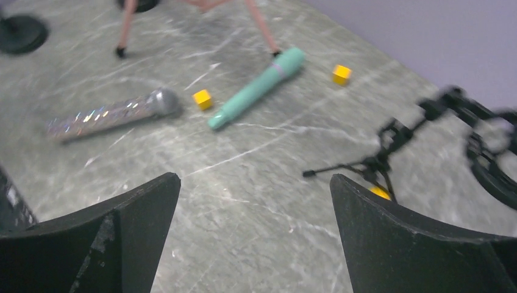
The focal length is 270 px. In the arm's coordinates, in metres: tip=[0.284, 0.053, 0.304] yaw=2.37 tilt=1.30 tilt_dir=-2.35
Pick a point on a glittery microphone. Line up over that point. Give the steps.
Glittery microphone: at (158, 104)
Going straight down, the gripper lands at: (260, 235)
Error right in the image ≈ -0.182 m
Error up in the image ≈ 0.220 m
Image right, in the arm's axes = (cos(yaw), sin(yaw)) = (cos(2.37), sin(2.37)) = (-0.717, 0.697)
Image up, in the arm's axes = (-sin(yaw), cos(yaw)) = (-0.697, -0.717)
Move = error right × image right + error up × image up = -0.182 × (-0.717, 0.697) + 0.220 × (-0.697, -0.717) = (-0.023, -0.285) m
Goal = tip + move = (0.284, 0.053) + (-0.023, -0.285) = (0.261, -0.232) m
Distance to move = √((-0.023)² + (-0.285)²) = 0.286 m
Lined up already (within 0.02 m)? 0.286 ≥ 0.02, so no
